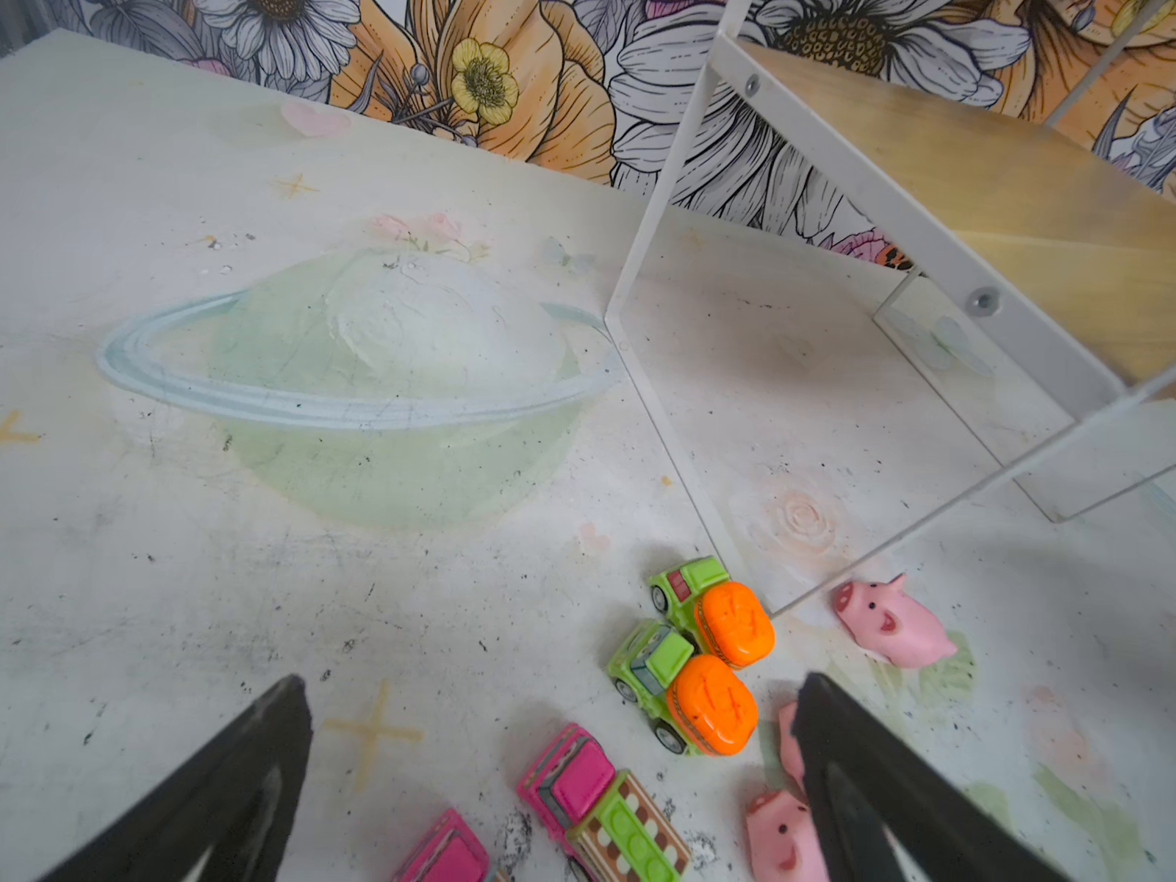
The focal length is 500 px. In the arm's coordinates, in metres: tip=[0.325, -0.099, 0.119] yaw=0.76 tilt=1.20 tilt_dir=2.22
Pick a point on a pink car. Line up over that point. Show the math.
Pink car: pixel (601, 809)
Spot straight below the gripper: (468, 790)
Offset right in the picture ≈ 0.037 m
Offset up in the picture ≈ -0.008 m
Picture right, in the arm's axes = (cos(yaw), sin(yaw)) = (cos(0.76), sin(0.76)) = (0.725, 0.689)
Picture up, in the arm's axes = (-sin(yaw), cos(yaw)) = (-0.689, 0.725)
Move = offset right · picture right + offset up · picture up = 0.037 · (0.725, 0.689) + (-0.008) · (-0.689, 0.725) = (0.032, 0.020) m
New position = tip + move = (0.325, -0.099) + (0.032, 0.020) = (0.357, -0.079) m
Length of the move = √(0.032² + 0.020²) = 0.038 m
Lined up before the move (within 0.02 m)? 0.038 ≥ 0.02, so no
